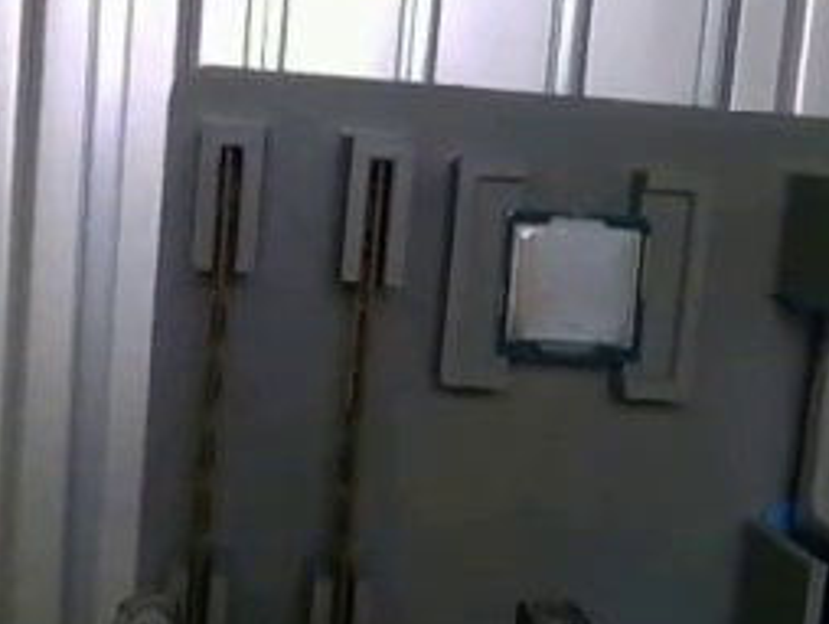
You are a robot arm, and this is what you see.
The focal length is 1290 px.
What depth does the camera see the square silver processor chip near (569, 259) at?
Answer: approx. 31.9 cm
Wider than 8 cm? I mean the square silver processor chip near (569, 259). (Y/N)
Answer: N
